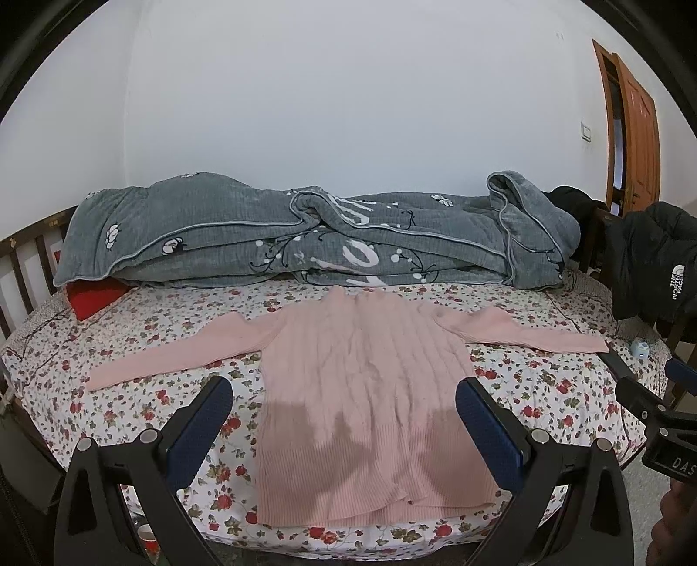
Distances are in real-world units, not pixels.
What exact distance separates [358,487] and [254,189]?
0.795 m

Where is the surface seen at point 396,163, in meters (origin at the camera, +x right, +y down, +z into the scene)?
(0.194, -0.510, 0.879)

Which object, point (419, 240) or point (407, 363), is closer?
point (407, 363)

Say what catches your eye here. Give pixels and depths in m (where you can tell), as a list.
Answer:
- floral bed sheet (544, 392): 0.319 m
- rolled grey quilt (305, 234): 0.682 m
- red cushion (94, 298)
- pink ribbed sweater (365, 382): 0.386 m

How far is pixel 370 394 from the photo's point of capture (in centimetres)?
36.3

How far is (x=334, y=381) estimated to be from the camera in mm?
387

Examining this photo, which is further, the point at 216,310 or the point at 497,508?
the point at 216,310

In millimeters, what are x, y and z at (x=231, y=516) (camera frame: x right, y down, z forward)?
(-126, 240, 209)

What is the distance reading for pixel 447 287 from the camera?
0.689 m

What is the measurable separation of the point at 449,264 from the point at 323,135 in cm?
62.8

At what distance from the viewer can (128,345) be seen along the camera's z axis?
44.1cm

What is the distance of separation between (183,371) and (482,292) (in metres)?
0.723

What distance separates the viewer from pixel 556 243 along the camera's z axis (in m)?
0.612

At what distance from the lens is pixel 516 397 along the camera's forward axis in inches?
12.82

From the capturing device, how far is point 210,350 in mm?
437

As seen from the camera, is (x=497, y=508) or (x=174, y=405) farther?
(x=174, y=405)

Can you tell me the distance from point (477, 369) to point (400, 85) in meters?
0.970

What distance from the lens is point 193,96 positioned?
0.700m
